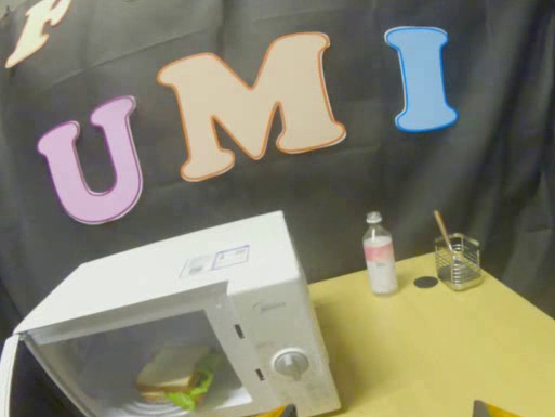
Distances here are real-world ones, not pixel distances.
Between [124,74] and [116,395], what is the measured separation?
2.365ft

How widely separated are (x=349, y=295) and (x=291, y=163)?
350 mm

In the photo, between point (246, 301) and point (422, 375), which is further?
point (422, 375)

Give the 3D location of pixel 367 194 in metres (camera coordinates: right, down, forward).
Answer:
(0.201, -0.038, 0.773)

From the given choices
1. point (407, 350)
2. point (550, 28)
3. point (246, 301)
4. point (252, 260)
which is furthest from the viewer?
point (550, 28)

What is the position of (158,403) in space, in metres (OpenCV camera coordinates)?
(-0.213, 0.319, 0.444)

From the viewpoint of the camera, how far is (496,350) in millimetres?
416

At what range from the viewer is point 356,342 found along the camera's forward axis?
0.549m

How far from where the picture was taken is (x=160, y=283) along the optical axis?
0.407 meters

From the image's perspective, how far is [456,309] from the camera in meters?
0.560

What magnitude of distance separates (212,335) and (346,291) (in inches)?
13.32

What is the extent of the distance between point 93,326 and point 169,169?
453 millimetres

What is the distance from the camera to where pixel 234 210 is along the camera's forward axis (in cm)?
77.3

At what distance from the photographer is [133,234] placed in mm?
785

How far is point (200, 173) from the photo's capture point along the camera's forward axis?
74.9 cm

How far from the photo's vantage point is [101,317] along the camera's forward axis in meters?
0.365

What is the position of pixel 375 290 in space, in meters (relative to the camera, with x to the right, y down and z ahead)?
(0.204, 0.195, 0.688)

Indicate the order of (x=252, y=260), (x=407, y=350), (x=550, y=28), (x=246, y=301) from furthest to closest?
1. (x=550, y=28)
2. (x=407, y=350)
3. (x=252, y=260)
4. (x=246, y=301)

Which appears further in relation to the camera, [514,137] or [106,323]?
[514,137]

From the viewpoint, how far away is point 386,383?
427 millimetres

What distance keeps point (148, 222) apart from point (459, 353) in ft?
2.325

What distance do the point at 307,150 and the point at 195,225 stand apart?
310 mm

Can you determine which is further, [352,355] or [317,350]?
[352,355]
